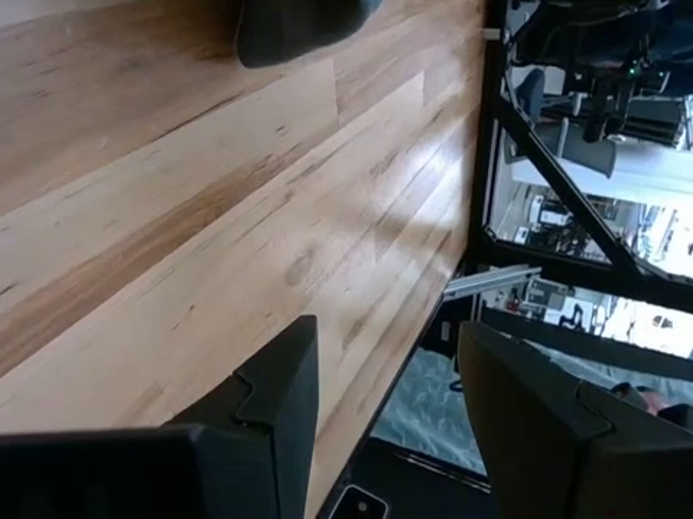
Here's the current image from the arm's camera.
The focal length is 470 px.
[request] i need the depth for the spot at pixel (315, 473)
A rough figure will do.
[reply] Approx. 38 cm
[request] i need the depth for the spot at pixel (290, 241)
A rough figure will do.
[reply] Approx. 27 cm
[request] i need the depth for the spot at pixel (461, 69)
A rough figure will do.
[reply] Approx. 48 cm
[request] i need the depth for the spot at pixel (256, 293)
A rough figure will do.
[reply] Approx. 25 cm
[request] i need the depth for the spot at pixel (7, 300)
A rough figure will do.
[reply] Approx. 14 cm
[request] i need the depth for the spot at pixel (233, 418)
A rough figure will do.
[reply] Approx. 6 cm
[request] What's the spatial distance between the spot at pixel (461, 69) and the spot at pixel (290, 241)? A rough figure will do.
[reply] Approx. 32 cm
